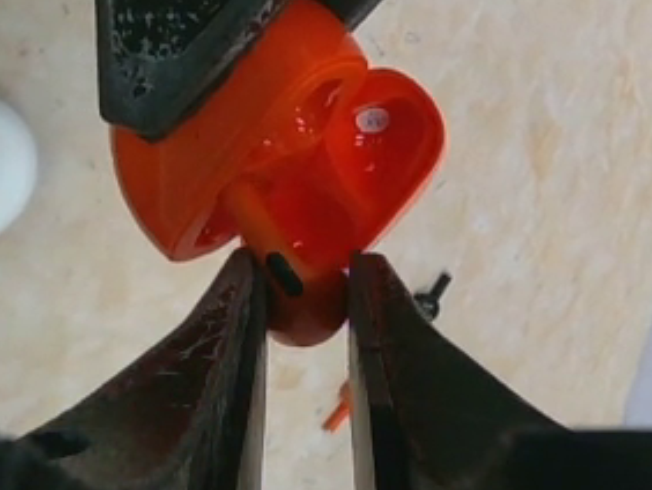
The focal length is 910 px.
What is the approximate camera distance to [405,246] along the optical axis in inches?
18.76

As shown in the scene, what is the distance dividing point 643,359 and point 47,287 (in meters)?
0.59

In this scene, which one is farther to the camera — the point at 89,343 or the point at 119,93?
the point at 89,343

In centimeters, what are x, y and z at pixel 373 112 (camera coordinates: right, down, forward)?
(0.8, -2.2, 14.7)

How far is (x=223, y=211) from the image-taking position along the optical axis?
0.14 m

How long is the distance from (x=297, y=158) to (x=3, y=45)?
178mm

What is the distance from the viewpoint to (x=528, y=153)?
1.731 feet

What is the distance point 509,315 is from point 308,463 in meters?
0.17

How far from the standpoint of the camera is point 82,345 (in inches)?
13.97

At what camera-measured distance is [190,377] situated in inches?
3.65

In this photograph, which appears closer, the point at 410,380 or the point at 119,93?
the point at 410,380

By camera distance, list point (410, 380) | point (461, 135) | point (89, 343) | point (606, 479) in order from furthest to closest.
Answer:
point (461, 135) → point (89, 343) → point (410, 380) → point (606, 479)

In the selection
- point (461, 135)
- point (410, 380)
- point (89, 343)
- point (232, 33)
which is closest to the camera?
point (410, 380)

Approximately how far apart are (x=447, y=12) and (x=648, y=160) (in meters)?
0.28

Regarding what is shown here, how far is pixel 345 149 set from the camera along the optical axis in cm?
14.8

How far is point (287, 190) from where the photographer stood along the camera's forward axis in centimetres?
14.7

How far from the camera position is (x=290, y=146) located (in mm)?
140

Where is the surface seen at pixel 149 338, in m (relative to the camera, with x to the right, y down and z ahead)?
(-0.072, 0.037, 0.377)

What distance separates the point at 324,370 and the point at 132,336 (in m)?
0.13

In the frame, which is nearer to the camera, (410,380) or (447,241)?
(410,380)

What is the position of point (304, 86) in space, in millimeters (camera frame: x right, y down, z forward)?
(-3, -23, 129)

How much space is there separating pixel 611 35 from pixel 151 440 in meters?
0.52

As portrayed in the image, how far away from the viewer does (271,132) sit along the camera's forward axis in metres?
0.13
